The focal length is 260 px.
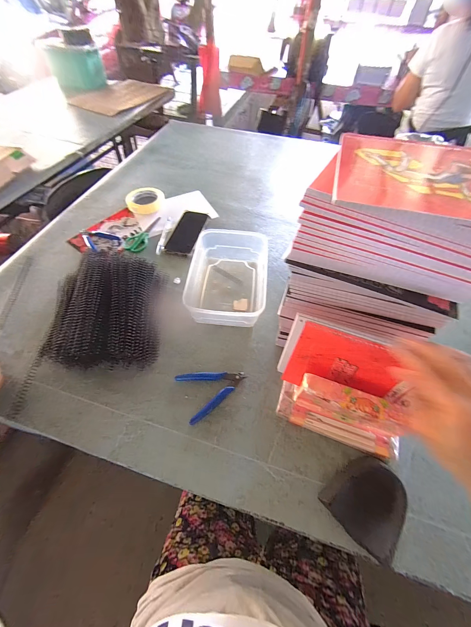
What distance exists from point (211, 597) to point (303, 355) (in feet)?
1.173

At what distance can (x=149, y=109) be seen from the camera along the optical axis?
165.1 cm

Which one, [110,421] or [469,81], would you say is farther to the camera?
[469,81]

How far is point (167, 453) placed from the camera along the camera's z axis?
1.307ft

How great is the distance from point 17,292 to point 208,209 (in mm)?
520

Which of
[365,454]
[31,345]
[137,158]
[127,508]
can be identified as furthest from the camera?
[127,508]

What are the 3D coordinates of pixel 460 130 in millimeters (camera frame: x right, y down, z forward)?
(1178, -961, 1344)

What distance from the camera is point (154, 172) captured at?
88.4 centimetres

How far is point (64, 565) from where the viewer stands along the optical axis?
3.184 feet

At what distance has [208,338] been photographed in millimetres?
514

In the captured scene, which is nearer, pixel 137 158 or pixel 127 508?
pixel 137 158

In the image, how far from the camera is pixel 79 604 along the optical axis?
91.2cm

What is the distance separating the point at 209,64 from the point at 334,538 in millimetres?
2527

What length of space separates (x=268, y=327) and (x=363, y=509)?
315 mm

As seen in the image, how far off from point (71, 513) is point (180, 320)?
1137 millimetres

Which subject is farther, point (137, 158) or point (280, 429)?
point (137, 158)

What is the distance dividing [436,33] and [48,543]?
275.4 cm

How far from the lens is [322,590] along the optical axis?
1.374 ft

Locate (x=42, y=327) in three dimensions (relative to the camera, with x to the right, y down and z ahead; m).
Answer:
(-0.398, 0.030, 0.528)

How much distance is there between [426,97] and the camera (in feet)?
4.238

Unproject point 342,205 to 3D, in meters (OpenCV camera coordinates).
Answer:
(0.115, -0.117, 0.275)

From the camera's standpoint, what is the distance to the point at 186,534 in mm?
460

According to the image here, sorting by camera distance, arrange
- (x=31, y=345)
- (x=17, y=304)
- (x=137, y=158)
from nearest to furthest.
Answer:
1. (x=31, y=345)
2. (x=17, y=304)
3. (x=137, y=158)
